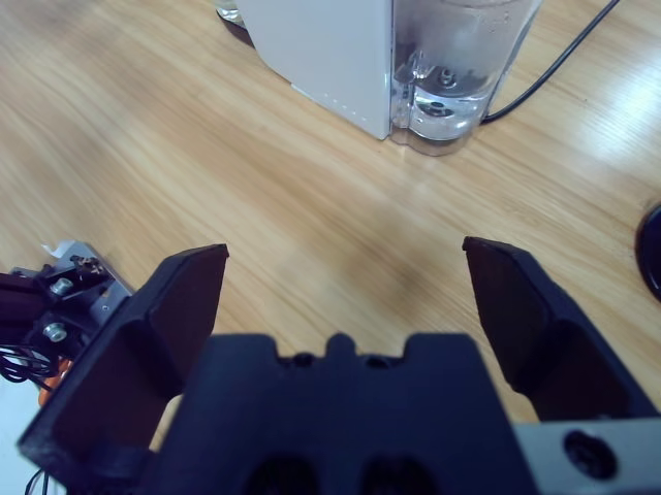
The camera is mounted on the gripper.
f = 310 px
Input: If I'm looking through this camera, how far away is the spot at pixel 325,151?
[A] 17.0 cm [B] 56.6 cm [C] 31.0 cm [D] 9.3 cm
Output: C
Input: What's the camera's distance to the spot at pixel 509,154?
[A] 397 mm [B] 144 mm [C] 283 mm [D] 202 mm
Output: C
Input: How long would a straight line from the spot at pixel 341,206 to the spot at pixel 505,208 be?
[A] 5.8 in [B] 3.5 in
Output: A
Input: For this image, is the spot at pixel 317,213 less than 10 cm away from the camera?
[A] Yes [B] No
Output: B
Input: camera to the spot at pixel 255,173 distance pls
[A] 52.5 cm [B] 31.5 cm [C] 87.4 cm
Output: B
